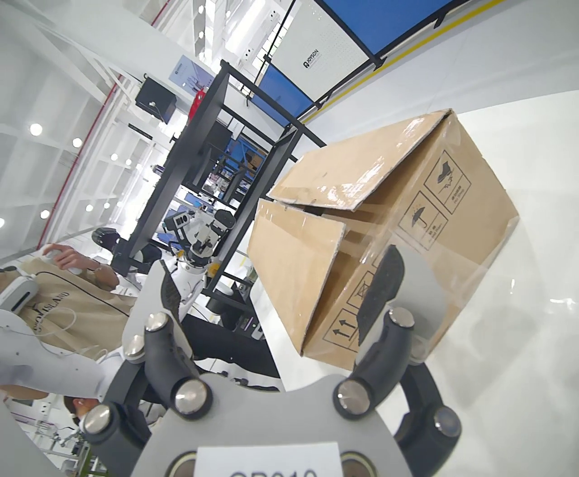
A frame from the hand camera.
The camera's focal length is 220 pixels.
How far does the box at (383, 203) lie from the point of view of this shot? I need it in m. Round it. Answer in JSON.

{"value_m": 0.19}

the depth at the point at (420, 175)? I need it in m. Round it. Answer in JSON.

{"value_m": 0.18}

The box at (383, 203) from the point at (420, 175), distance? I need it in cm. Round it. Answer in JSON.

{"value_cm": 4}

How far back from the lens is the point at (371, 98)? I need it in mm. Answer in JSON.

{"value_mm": 2183}

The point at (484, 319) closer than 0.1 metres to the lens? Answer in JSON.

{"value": false}

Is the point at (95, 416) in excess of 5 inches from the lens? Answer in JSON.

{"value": false}

